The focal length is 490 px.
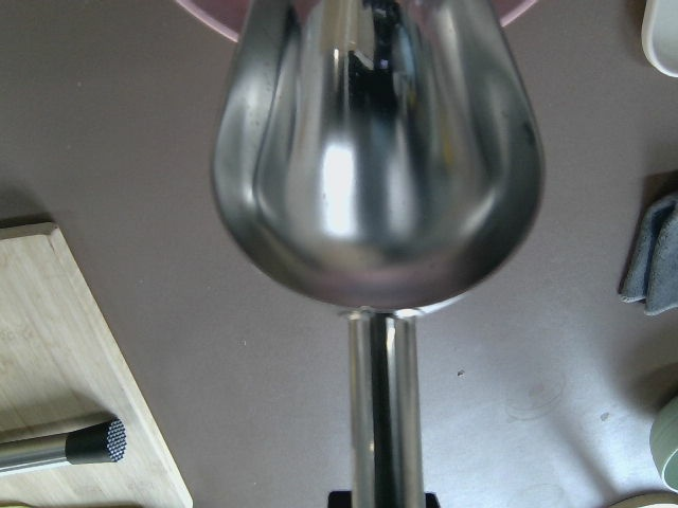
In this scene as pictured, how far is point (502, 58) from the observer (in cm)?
14.1

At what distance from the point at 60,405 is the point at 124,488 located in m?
0.12

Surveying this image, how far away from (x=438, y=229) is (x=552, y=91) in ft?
0.75

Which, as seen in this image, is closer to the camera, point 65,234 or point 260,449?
point 65,234

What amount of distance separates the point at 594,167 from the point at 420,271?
271mm

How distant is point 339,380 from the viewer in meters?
0.42

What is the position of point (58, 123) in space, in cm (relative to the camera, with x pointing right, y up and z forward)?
(-16.0, 7.3, 27.8)

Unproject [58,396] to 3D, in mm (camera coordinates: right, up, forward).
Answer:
(-212, -109, 368)

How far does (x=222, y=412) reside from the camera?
425 mm

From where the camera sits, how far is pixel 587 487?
0.58 m

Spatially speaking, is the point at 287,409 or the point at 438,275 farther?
the point at 287,409

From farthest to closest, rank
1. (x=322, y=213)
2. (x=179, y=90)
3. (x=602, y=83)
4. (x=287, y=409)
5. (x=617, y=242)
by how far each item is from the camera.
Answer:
(x=287, y=409) → (x=617, y=242) → (x=602, y=83) → (x=179, y=90) → (x=322, y=213)

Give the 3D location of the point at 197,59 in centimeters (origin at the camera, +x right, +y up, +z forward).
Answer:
(-7.8, 10.6, 26.9)

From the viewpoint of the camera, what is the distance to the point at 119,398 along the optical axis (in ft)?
1.24

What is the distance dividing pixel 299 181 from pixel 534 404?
436 millimetres

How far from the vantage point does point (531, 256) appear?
375 mm

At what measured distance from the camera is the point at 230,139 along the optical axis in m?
0.14

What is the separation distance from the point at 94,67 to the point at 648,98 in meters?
0.34

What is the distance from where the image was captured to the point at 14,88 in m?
0.27

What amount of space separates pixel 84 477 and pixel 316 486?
0.22 m

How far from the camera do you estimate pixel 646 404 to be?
501 mm

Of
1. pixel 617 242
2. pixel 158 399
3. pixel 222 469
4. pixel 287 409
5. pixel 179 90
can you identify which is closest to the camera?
pixel 179 90
